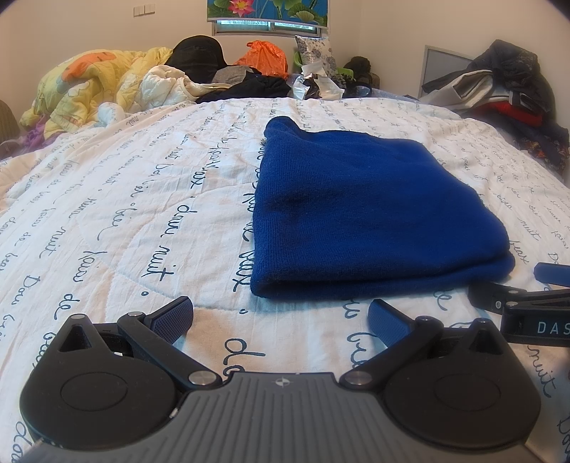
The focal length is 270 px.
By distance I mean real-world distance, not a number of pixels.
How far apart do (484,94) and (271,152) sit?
1784 mm

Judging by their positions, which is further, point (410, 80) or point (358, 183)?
point (410, 80)

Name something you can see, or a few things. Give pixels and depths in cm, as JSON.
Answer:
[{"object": "blue knit garment", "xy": [374, 210], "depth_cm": 18.8}]

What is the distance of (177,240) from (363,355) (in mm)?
155

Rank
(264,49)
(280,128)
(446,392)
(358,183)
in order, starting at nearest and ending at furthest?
(446,392) → (358,183) → (280,128) → (264,49)

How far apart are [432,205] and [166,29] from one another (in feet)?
7.446

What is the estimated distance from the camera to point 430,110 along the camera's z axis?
717mm

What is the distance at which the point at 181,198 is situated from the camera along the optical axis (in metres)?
0.247

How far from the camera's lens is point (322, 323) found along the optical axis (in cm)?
14.4

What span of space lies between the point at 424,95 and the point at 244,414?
2610mm

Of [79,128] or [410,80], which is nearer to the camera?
[79,128]

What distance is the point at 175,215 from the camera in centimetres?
22.4

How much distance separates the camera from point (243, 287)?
0.164 m

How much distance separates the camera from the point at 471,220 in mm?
173

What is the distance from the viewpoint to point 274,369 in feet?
0.401

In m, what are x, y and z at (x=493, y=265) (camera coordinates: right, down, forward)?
(0.162, 0.018, 0.155)

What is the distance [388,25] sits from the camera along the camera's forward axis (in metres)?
1.911

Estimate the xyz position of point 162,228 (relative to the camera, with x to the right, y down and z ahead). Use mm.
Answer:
(-99, -11, 209)
